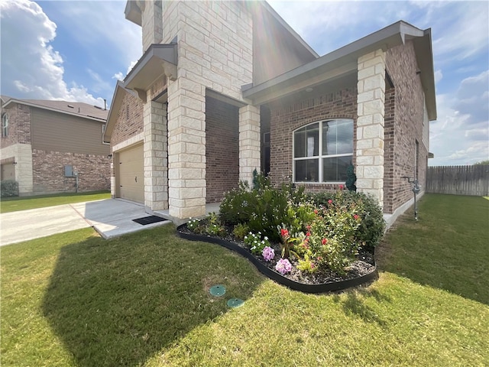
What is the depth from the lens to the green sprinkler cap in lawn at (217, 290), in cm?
249.0
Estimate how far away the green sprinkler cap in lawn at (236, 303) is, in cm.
227.5
